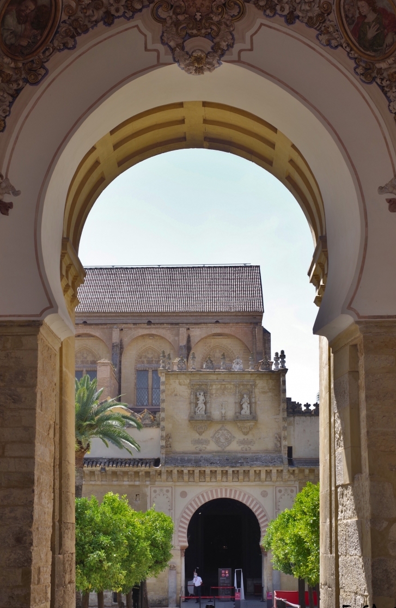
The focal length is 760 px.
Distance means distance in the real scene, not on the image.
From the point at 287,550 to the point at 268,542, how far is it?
7.88 m

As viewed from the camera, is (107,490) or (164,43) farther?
(107,490)

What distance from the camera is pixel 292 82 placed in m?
6.85

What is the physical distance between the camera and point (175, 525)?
99.7 feet

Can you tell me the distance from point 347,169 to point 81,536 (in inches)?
475

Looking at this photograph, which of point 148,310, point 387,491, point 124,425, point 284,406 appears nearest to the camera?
point 387,491

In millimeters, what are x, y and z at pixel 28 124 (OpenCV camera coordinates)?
(-1511, -1595, 6742)

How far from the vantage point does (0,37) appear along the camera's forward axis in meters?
6.71

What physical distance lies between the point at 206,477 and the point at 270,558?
4.04 meters

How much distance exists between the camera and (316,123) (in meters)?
6.87

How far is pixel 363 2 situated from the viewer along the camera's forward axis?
22.1 feet

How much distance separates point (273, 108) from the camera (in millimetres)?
7356

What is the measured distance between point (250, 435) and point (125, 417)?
6.34 m

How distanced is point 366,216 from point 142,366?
34547mm

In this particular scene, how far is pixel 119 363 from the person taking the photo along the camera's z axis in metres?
40.2

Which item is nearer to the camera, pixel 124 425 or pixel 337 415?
pixel 337 415

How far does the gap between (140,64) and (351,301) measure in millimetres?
2844

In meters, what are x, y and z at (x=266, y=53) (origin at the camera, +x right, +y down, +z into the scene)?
(0.62, -2.27, 6.86)

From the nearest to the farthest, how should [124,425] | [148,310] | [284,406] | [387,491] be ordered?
[387,491] → [124,425] → [284,406] → [148,310]

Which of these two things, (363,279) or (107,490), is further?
(107,490)

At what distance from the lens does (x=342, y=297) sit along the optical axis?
6551 mm

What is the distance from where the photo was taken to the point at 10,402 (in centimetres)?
613

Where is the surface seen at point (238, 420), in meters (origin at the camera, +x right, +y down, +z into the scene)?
(1.69, 4.90, 31.84)
